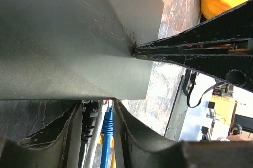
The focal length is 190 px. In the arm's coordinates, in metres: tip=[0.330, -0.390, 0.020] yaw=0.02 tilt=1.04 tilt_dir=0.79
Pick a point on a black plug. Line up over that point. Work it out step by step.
Black plug: at (90, 120)
Spot straight below the gripper: (96, 103)
Error right in the image ≈ -0.010 m
Error up in the image ≈ -0.010 m
Image right, in the arm's axes = (cos(yaw), sin(yaw)) = (cos(0.02), sin(0.02)) = (1.000, 0.020)
Image up, in the arm's axes = (-sin(yaw), cos(yaw)) = (-0.020, 1.000)
Move = error right * image right + error up * image up = -0.010 * (1.000, 0.020) + (-0.010) * (-0.020, 1.000) = (-0.010, -0.010) m
Target = tip + move = (0.330, -0.390) + (-0.010, -0.010) = (0.320, -0.400) m
Length of the move = sqrt((-0.010)^2 + (-0.010)^2) = 0.014 m
Already lined up (within 0.02 m)? 0.014 < 0.02, so yes
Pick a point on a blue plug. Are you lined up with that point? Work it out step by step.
Blue plug: at (107, 125)
Spot straight below the gripper: (96, 103)
Error right in the image ≈ 0.015 m
Error up in the image ≈ -0.024 m
Image right, in the arm's axes = (cos(yaw), sin(yaw)) = (cos(0.02), sin(0.02)) = (1.000, 0.020)
Image up, in the arm's axes = (-sin(yaw), cos(yaw)) = (-0.020, 1.000)
Move = error right * image right + error up * image up = 0.015 * (1.000, 0.020) + (-0.024) * (-0.020, 1.000) = (0.015, -0.024) m
Target = tip + move = (0.330, -0.390) + (0.015, -0.024) = (0.345, -0.414) m
Length of the move = sqrt(0.015^2 + (-0.024)^2) = 0.028 m
Lined up (within 0.02 m)? 0.028 >= 0.02, so no
